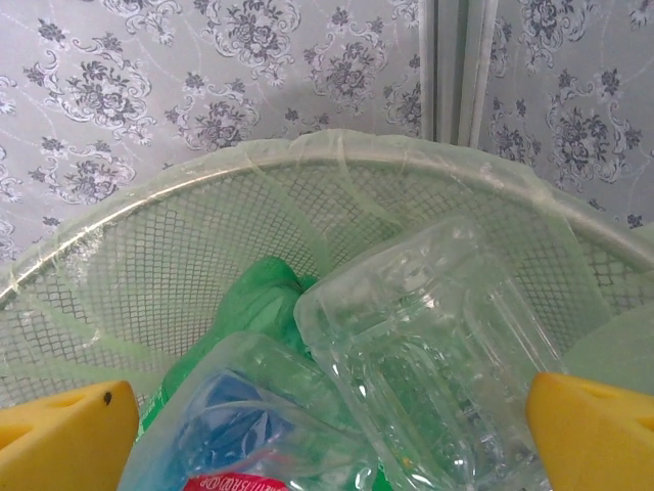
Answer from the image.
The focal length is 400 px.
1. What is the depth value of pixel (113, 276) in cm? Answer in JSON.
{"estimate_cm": 13.7}
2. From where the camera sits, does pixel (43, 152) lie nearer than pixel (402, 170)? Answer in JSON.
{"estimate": false}
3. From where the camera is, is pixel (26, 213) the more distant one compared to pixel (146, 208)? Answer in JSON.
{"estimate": true}
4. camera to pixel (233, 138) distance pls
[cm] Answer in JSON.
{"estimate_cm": 34.3}
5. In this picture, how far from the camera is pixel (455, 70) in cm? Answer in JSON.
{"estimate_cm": 32.9}
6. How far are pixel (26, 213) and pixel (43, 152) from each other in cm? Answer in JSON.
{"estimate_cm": 7.0}
